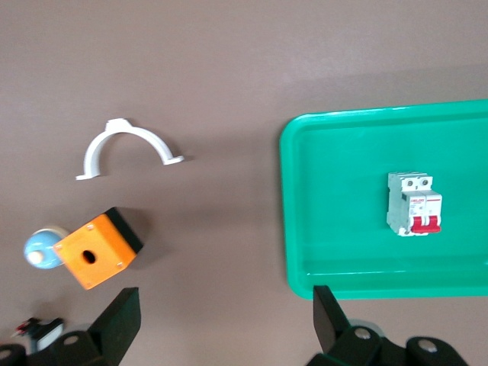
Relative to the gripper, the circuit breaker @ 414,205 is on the right.
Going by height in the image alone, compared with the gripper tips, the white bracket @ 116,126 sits higher.
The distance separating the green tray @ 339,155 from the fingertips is 28.3 centimeters.
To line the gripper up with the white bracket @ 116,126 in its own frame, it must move 11.0 centimeters up.
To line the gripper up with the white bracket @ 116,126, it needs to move 16.1 centimeters left.
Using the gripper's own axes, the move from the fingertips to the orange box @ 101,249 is 17.8 centimeters left, 5.2 centimeters down and 22.0 centimeters forward.
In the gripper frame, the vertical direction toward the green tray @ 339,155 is up.
